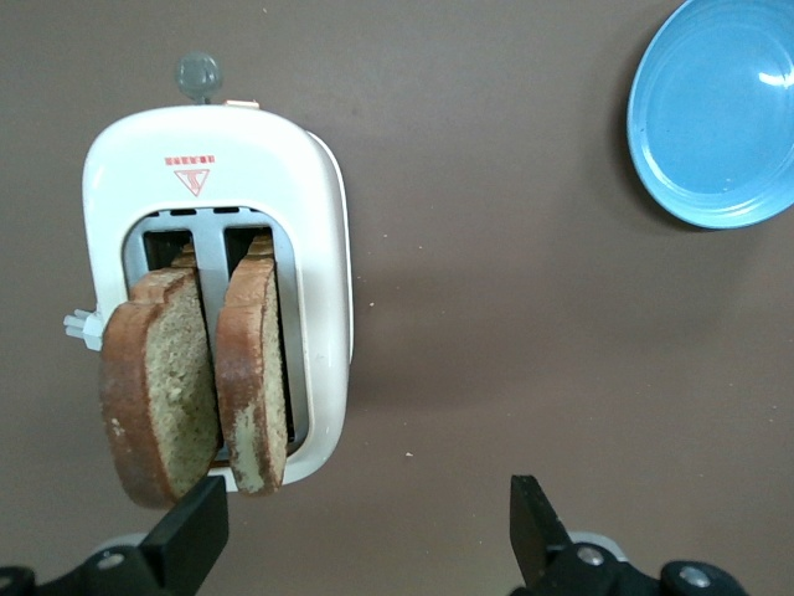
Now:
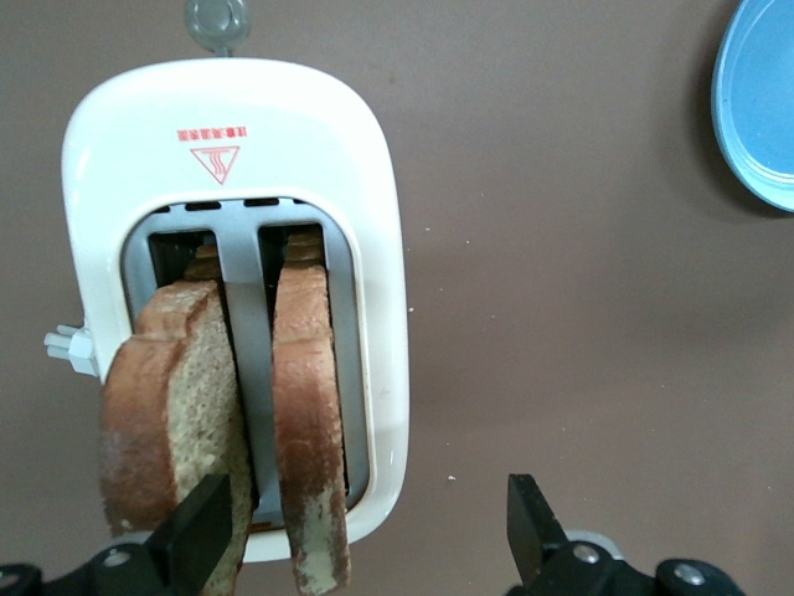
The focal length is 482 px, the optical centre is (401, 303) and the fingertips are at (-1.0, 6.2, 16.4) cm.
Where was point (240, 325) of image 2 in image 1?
[210, 303]
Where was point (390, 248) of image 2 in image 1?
[324, 246]
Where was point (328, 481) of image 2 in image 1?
[251, 399]
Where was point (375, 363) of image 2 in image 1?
[312, 333]
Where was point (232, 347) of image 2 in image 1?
[204, 319]
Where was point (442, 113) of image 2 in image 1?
[396, 139]
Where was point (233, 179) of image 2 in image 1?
[205, 193]
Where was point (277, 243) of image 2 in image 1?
[246, 243]
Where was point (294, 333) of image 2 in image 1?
[238, 301]
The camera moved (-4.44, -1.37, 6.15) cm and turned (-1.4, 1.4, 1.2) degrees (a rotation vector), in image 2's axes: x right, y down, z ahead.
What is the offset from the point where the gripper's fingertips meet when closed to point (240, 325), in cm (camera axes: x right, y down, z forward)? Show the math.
Match in image 1: (210, 303)
Lens distortion: small
Corrected for the turn = (210, 303) rotated by (1.4, -1.4, -1.2) degrees = (196, 295)
Disparity in x = 196 - 240 = -44 px
Pixels from centre = 196 - 401 = -205 px
Depth = (focal length * move right - pixels from centre * move ahead) / disparity = (482 * (-4.44) - (-205) * 6.15) / (-44) = (-2140.08 - (-1260.75)) / (-44) = -879.33 / (-44) = 20.0 cm
Right of the camera = (x - centre x) * depth / focal length = (240 - 401) * 20.0 / 482 = -6.7 cm
Down from the camera = (y - centre y) * depth / focal length = (325 - 303) * 20.0 / 482 = 0.9 cm
Offset = (right, down, depth) - fingertips = (-6.7, 0.9, 20.0) - (-1.0, 6.2, 16.4) = (-5.7, -5.3, 3.6) cm
Between the fingers? no
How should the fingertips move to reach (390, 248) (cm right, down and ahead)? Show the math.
Match in image 1: (324, 246)
Lens distortion: small
Corrected for the turn = (324, 246) rotated by (1.4, -1.4, -1.2) degrees = (310, 236)
Disparity in x = 310 - 390 = -80 px
Pixels from centre = 310 - 401 = -91 px
Depth = (focal length * move right - pixels from centre * move ahead) / disparity = (482 * (-4.44) - (-91) * 6.15) / (-80) = (-2140.08 - (-559.65)) / (-80) = -1580.43 / (-80) = 19.8 cm
Right of the camera = (x - centre x) * depth / focal length = (390 - 401) * 19.8 / 482 = -0.5 cm
Down from the camera = (y - centre y) * depth / focal length = (248 - 303) * 19.8 / 482 = -2.3 cm
Offset = (right, down, depth) - fingertips = (-0.5, -2.3, 19.8) - (-1.0, 6.2, 16.4) = (0.5, -8.5, 3.4) cm
Between the fingers? no
